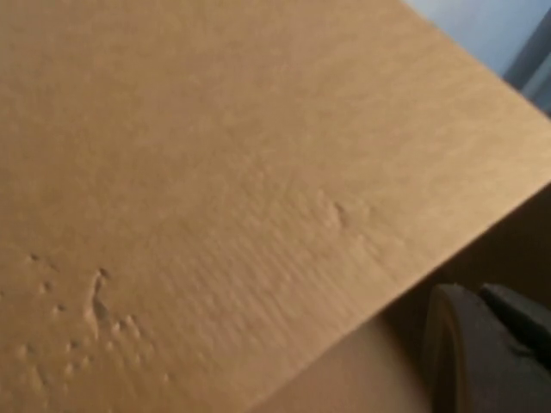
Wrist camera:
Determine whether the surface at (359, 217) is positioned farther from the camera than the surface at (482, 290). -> Yep
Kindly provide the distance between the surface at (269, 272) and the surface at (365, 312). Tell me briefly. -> Just about 1.4 inches.
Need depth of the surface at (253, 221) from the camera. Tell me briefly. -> 7.4 inches, roughly.
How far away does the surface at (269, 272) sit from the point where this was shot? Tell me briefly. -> Estimated at 6.9 inches.
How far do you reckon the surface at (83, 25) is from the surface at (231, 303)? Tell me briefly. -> Estimated: 5.8 inches.
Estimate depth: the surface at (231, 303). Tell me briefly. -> Around 6.5 inches.
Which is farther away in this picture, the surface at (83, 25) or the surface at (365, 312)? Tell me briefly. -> The more distant is the surface at (83, 25).
